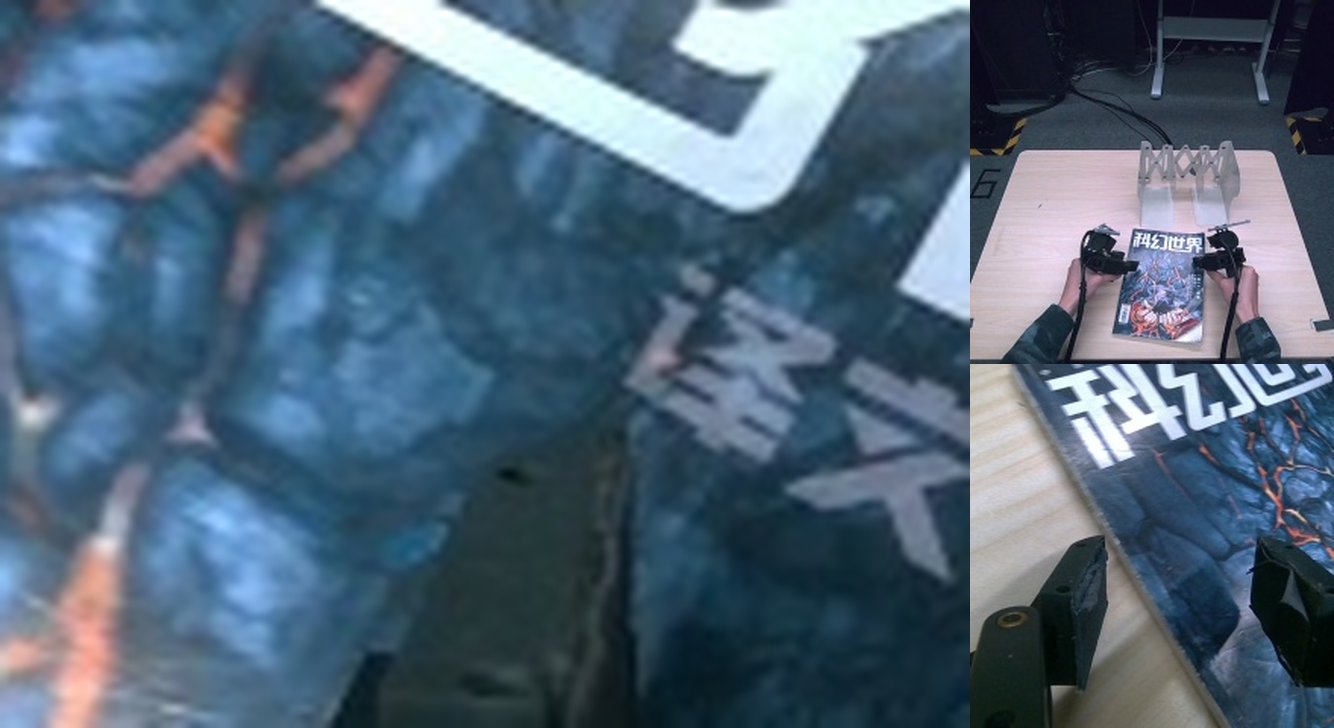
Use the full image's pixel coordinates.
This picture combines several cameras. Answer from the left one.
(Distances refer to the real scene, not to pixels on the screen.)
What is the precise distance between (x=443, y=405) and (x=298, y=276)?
1.6 cm

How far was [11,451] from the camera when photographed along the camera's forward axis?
124 millimetres

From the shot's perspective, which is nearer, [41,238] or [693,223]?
[693,223]

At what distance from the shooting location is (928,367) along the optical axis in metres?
0.091

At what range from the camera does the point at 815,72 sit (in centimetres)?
10.0

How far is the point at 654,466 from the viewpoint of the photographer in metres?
0.097

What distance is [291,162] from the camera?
0.120 m

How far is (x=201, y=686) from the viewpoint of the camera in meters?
0.108

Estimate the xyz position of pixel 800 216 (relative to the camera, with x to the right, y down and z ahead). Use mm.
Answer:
(19, -9, 98)

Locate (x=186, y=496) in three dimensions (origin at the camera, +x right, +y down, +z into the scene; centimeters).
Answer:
(-1.9, 0.9, 11.4)

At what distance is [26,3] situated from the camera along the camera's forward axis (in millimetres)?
150

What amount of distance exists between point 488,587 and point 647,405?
0.024 metres

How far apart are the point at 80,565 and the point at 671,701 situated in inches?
1.78

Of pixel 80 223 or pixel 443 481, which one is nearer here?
pixel 443 481

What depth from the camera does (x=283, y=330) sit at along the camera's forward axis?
0.114 meters

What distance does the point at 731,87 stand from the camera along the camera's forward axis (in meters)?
0.103

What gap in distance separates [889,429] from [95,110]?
0.228ft

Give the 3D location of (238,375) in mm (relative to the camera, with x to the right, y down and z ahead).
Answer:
(-16, 1, 115)

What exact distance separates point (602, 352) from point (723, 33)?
2.2cm
